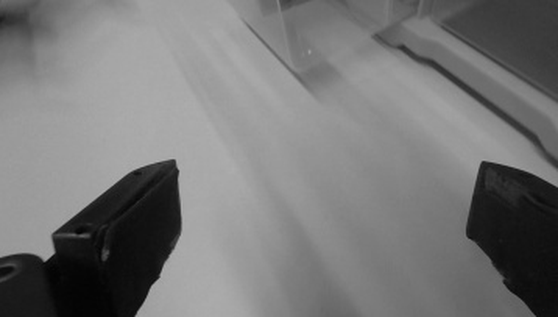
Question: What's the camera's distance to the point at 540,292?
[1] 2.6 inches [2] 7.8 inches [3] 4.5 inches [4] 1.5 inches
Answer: [1] 2.6 inches

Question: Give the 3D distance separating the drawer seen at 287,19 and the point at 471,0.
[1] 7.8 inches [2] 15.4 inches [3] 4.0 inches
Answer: [3] 4.0 inches

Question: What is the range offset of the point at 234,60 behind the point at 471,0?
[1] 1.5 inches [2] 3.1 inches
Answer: [2] 3.1 inches

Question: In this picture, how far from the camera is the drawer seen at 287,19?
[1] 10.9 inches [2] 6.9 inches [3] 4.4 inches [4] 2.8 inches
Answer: [2] 6.9 inches

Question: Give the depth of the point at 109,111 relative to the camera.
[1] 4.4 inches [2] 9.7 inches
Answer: [2] 9.7 inches

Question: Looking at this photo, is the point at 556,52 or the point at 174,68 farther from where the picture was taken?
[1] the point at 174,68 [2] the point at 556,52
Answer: [1] the point at 174,68

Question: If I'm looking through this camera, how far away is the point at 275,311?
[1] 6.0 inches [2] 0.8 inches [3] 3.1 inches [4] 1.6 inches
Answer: [1] 6.0 inches

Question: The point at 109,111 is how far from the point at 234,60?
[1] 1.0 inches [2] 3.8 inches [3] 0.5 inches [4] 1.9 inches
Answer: [2] 3.8 inches

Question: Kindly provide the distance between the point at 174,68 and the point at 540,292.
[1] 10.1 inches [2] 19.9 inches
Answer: [1] 10.1 inches

